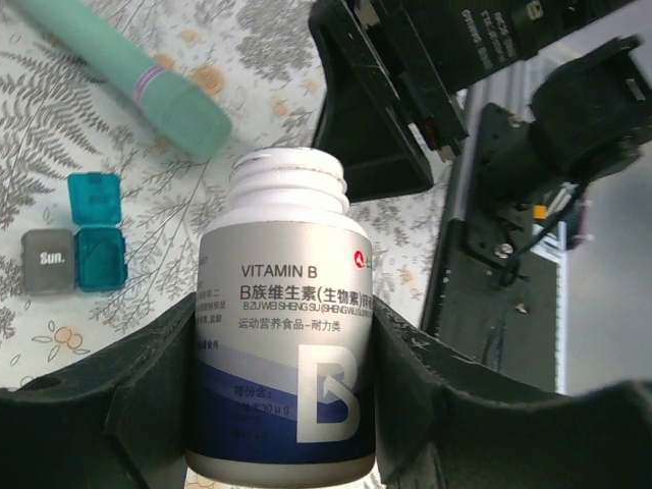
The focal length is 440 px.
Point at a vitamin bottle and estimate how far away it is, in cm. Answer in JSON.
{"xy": [279, 425], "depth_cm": 9.6}
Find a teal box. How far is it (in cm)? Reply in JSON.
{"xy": [94, 187], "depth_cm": 25.5}
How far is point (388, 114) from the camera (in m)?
0.19
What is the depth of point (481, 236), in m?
0.40
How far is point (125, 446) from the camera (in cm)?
7.4
